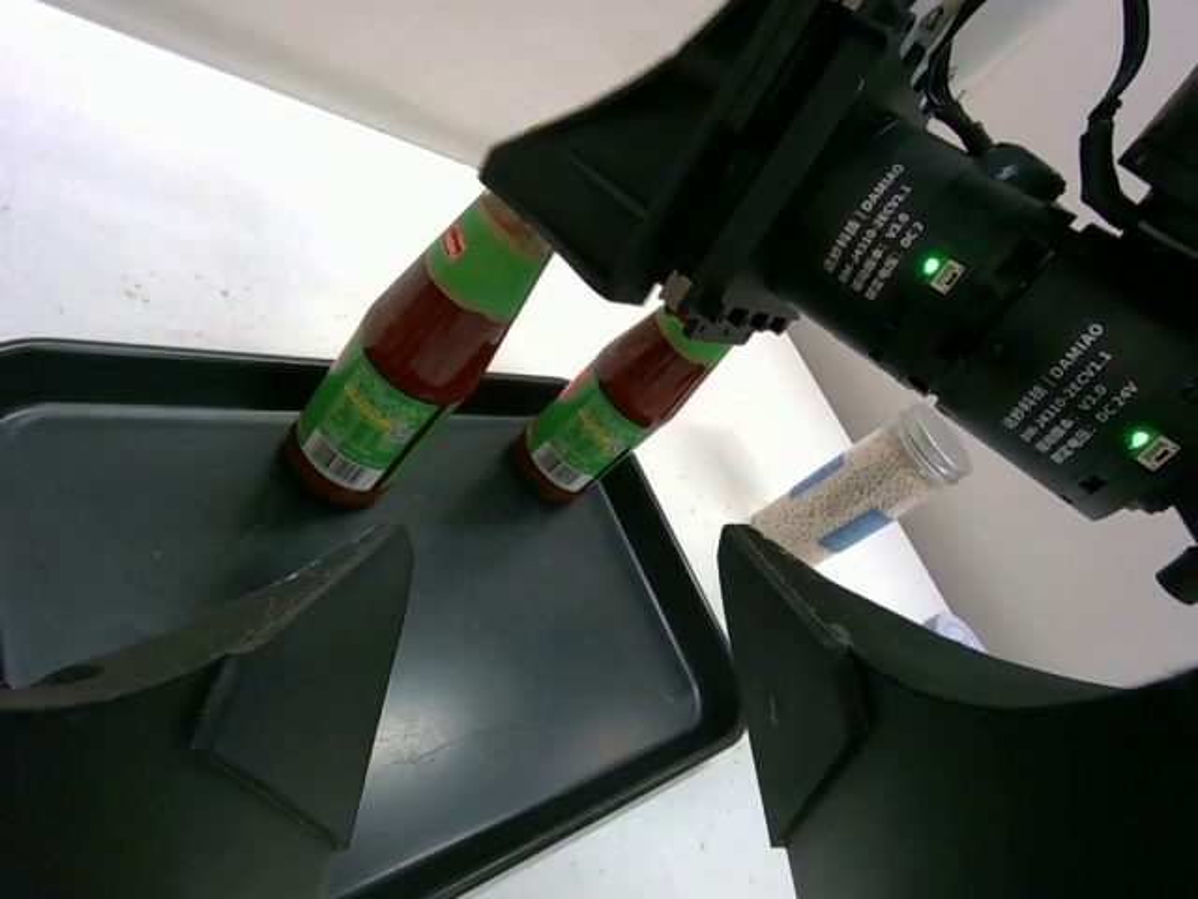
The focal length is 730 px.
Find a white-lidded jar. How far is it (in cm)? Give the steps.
Position in the image: (912, 457)
Edges: (838, 457), (884, 525)
Size in pixels = sqrt((884 - 838)^2 + (525 - 457)^2) = 82 px
True size: about 5.6 cm
Distance = focal length * true size / size in pixels = 730 * 5.6 / 82 = 49.9 cm
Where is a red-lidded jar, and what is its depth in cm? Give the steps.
Position in the image: (422, 347)
Edges: (367, 311), (465, 397)
Size in pixels = sqrt((465 - 367)^2 + (397 - 311)^2) = 130 px
True size: about 5.1 cm
Distance = focal length * true size / size in pixels = 730 * 5.1 / 130 = 28.6 cm
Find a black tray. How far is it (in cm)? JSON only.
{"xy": [564, 669], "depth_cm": 37.1}
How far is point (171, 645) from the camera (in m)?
0.085
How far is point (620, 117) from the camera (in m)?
0.204
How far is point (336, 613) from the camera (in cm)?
10.7
